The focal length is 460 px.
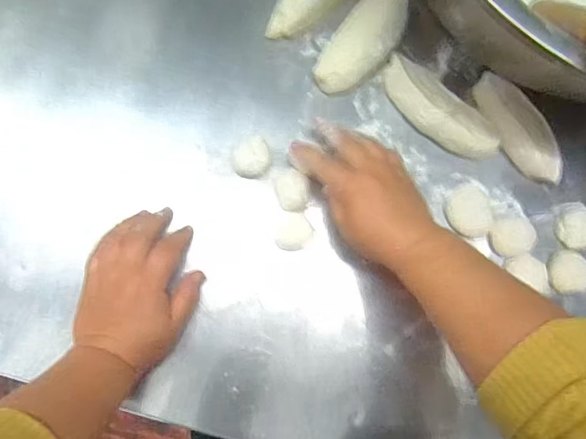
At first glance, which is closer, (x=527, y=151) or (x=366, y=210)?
(x=366, y=210)

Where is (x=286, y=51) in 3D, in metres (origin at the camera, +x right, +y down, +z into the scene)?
(-0.007, -0.175, 0.472)

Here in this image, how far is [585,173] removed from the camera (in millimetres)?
512

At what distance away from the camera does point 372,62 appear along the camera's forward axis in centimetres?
45.4

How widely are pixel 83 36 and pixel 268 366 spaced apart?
1.224 ft

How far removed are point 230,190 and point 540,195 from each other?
328mm

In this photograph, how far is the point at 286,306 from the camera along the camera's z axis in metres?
0.444

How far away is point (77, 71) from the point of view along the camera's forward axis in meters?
0.458

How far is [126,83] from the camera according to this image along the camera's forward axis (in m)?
0.462

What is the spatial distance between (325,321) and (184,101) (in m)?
0.261

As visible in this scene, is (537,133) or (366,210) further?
(537,133)

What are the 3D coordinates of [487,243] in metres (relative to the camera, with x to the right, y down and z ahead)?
(0.201, 0.025, 0.464)

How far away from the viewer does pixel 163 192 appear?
0.448 metres

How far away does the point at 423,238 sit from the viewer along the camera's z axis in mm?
357

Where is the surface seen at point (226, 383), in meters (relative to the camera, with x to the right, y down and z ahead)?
(-0.061, 0.151, 0.428)

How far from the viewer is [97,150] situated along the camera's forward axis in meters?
0.450

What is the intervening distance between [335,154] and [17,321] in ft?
1.062

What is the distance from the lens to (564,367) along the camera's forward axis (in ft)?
0.894

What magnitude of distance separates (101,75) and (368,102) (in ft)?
0.891

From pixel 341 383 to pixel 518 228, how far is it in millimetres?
239

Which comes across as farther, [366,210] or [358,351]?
[358,351]
